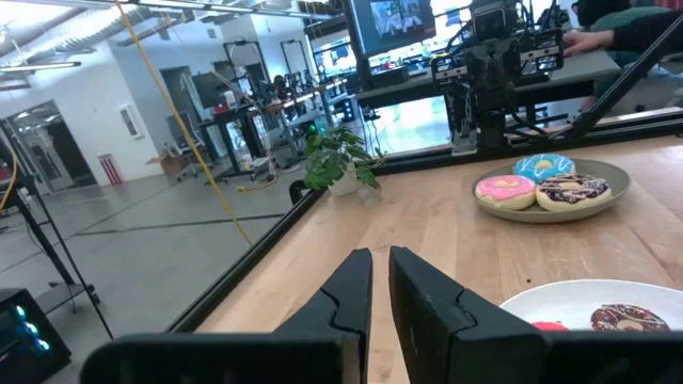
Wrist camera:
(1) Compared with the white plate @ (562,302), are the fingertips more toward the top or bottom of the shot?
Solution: top
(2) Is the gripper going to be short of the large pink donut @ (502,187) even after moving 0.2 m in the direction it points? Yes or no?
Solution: yes
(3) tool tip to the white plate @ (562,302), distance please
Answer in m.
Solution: 0.271 m
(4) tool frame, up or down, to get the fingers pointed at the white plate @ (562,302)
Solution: down
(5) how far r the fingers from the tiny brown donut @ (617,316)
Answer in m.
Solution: 0.268 m
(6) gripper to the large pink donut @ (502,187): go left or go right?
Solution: right
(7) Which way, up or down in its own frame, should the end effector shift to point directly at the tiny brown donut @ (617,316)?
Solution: down
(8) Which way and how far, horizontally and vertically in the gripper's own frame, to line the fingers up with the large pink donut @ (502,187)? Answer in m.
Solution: right: 0.215 m, then down: 0.102 m
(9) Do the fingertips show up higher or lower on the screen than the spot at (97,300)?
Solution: higher
